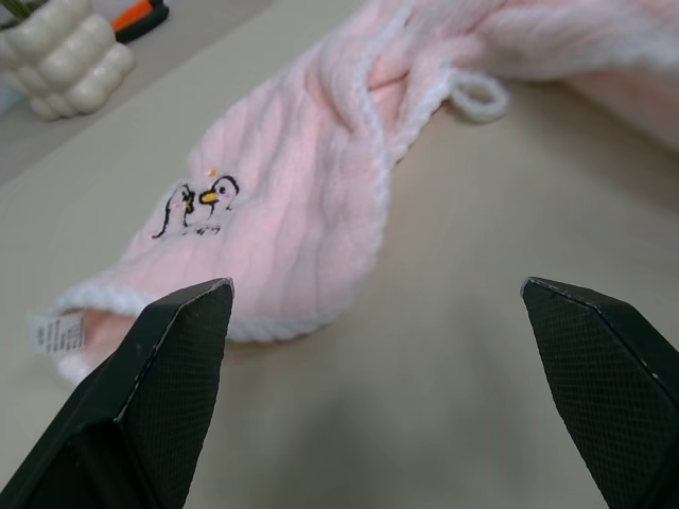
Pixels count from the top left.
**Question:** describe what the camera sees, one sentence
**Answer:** A pink fluffy cloth with white trim and a small embroidered bird design lies rumpled on a beige surface between two black gripper fingers, with a bumpy white pot and an orange and black object in the background.

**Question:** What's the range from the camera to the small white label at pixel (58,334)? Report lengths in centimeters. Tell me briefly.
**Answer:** Roughly 18.9 centimeters.

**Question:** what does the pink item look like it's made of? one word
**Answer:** Fabric

